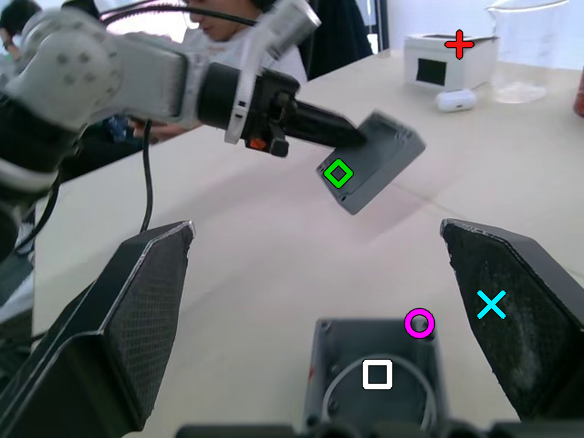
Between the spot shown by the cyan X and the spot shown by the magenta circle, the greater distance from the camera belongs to the spot shown by the magenta circle.
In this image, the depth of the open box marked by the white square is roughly 20 centimeters.
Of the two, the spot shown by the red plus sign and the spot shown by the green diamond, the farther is the spot shown by the red plus sign.
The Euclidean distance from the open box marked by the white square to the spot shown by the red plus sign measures 51 centimeters.
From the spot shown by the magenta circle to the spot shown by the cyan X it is 14 centimeters.
